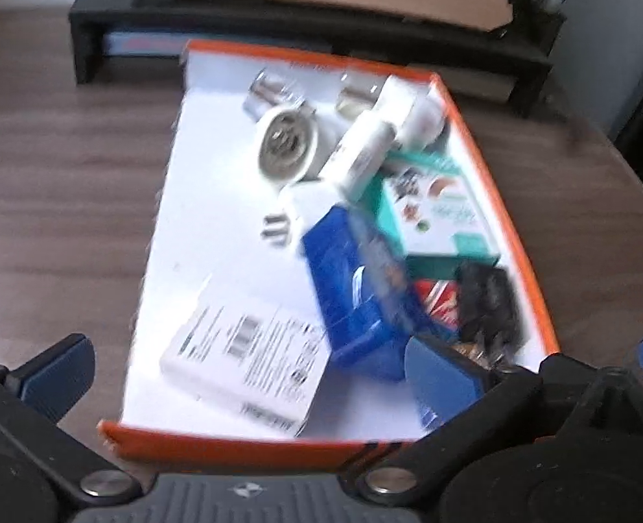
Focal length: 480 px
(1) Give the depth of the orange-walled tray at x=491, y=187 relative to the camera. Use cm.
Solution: Somewhere near 31.6 cm.
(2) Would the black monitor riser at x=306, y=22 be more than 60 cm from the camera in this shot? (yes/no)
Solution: no
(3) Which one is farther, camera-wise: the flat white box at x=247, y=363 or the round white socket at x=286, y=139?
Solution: The round white socket, I'd say.
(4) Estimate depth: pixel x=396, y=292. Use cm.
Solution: Roughly 24.0 cm from the viewpoint.
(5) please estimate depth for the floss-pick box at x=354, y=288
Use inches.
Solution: Maybe 8.9 in.
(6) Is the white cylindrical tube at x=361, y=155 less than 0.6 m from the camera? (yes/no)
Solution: yes
